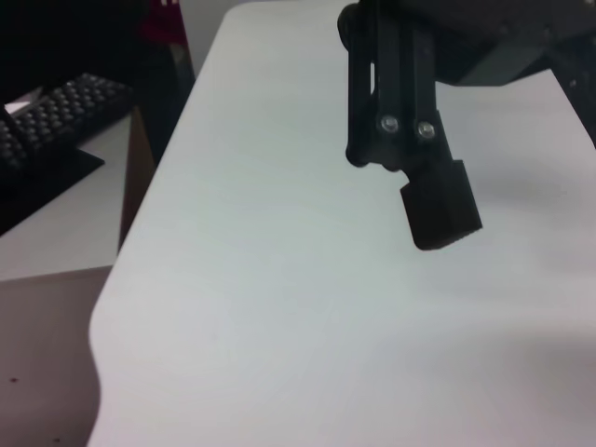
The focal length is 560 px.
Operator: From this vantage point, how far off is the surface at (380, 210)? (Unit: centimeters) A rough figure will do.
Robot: 33 cm.
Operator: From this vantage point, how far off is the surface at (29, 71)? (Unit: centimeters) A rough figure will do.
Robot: 67 cm.
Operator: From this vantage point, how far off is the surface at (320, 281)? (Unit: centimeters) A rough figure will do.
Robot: 30 cm.
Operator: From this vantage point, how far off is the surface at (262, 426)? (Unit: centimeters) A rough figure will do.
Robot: 24 cm.
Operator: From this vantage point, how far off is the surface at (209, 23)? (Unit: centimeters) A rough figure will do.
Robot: 64 cm.
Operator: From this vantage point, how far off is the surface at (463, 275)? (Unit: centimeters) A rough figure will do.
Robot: 29 cm.
